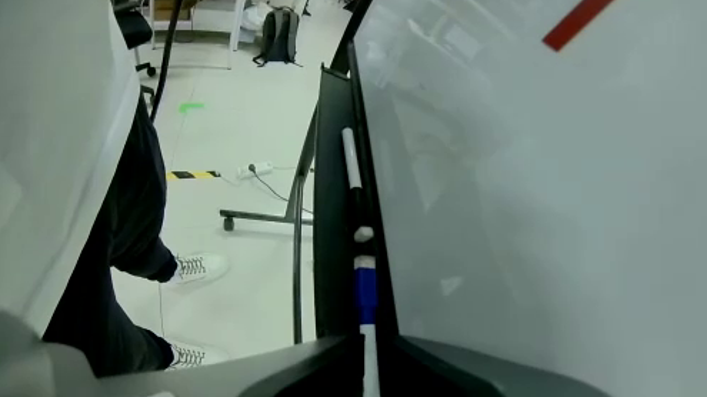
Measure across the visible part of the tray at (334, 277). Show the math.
True size ≈ 2.6 cm
Opposite edges: (313, 202), (349, 202)
Apparent size = 349 - 313 = 36 px
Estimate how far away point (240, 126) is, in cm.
100.0
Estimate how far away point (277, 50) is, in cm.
125.9
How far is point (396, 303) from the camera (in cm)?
13.1
